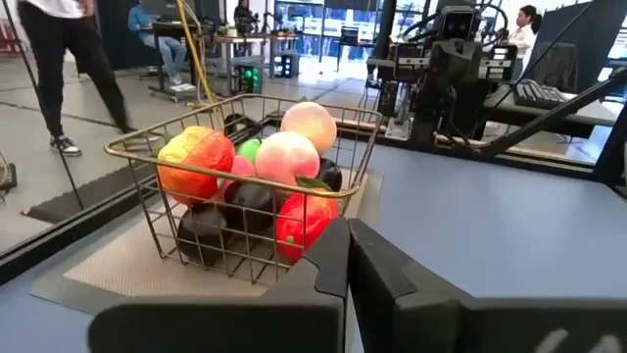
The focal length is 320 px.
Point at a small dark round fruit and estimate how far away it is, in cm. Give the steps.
Pixel: (203, 221)
Endpoints: (196, 261), (205, 204)
Apparent size = √((205 − 196)² + (261 − 204)²) = 58 px
Physical size ≈ 6.0 cm
Distance from the camera = focal length × physical size ÷ apparent size = 320 × 6.0 ÷ 58 = 33.1 cm
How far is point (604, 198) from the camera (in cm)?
58.4
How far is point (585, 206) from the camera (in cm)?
54.5
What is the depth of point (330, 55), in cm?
502.6
